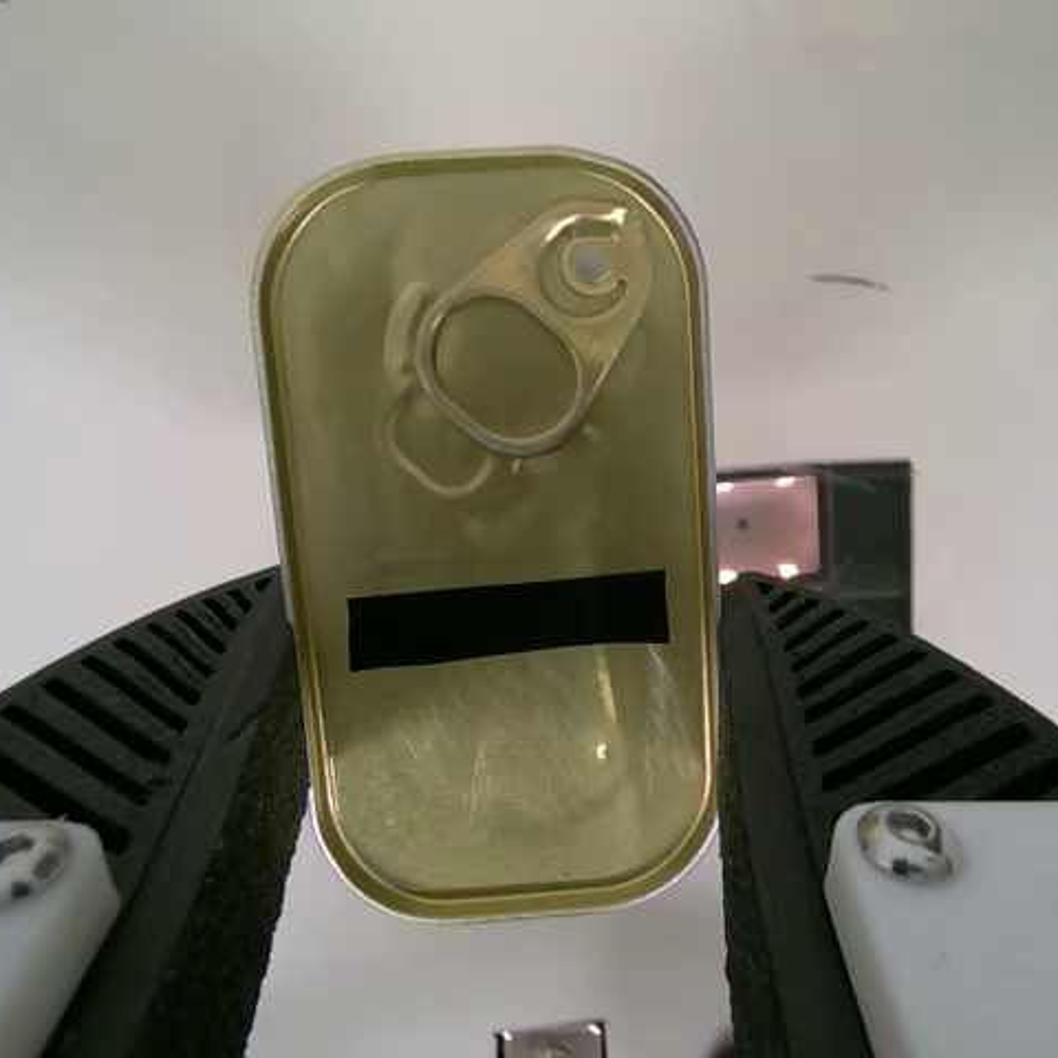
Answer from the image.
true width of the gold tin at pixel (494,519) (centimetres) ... 6
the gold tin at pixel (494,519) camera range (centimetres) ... 11
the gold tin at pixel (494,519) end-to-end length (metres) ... 0.10
